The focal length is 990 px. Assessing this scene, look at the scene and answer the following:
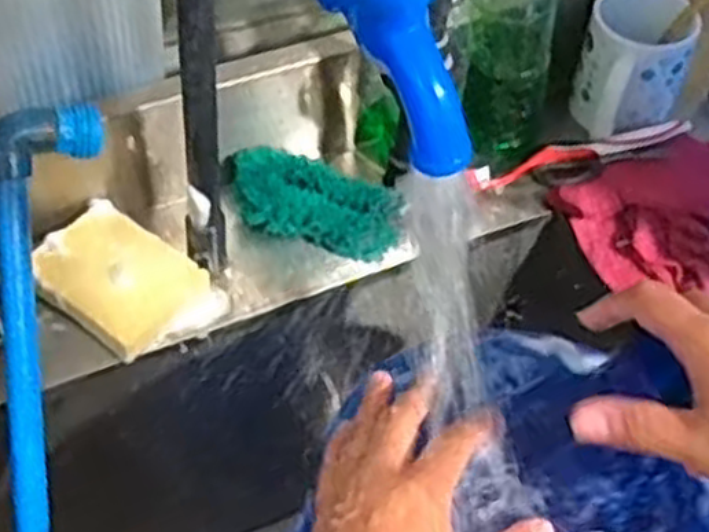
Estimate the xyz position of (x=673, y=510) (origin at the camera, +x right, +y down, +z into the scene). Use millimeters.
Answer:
(155, 118, 485)

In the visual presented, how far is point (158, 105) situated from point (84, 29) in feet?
0.224

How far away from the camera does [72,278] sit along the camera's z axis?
0.645 metres

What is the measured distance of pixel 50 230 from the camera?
2.265 ft

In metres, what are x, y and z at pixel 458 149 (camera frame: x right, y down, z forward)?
(0.033, -0.038, 0.317)

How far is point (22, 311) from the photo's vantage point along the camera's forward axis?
2.003 feet

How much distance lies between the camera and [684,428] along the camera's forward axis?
1.333 ft

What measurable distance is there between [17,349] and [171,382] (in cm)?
32.3

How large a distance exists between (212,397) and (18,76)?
1.318ft

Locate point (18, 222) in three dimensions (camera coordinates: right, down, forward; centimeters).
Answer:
(-20.6, -2.7, 60.2)

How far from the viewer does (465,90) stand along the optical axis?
717mm

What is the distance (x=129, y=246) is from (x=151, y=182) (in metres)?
0.073

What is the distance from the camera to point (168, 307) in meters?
0.655

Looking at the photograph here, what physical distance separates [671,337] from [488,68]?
0.321m

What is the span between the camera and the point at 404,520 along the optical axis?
438mm

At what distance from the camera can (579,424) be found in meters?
0.427

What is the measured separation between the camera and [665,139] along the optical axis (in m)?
0.746
